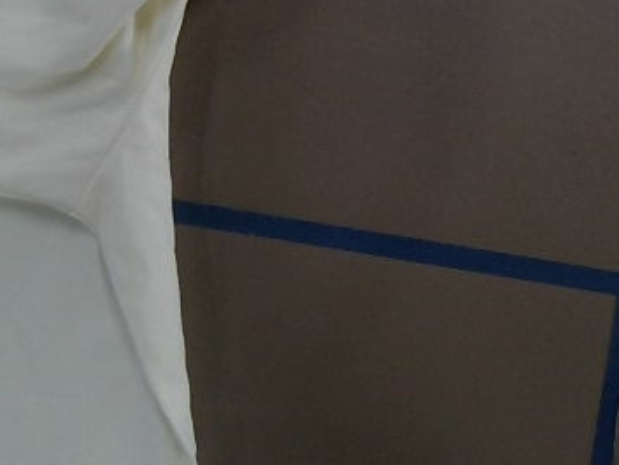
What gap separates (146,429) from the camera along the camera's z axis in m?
0.351

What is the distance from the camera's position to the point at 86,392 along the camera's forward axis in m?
0.353

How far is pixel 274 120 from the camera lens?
345 mm

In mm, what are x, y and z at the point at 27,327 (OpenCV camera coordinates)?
(-116, 38, 353)

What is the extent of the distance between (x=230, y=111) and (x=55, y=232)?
8.9 cm

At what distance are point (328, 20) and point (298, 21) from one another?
1.3cm

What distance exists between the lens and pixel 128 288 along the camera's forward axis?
0.343m

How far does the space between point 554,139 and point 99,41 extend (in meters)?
0.198

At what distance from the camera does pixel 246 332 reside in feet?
1.153

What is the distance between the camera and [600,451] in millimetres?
345

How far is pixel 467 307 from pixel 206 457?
12.6 cm

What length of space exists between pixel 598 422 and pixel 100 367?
0.692ft

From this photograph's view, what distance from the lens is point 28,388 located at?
0.355 m

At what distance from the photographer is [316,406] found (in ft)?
1.153

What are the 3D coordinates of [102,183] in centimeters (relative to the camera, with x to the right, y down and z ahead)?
(-8.6, -2.1, 34.7)

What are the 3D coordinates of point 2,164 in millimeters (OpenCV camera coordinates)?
(-126, -29, 348)

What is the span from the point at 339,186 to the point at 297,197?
0.018m

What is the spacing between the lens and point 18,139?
13.71 inches
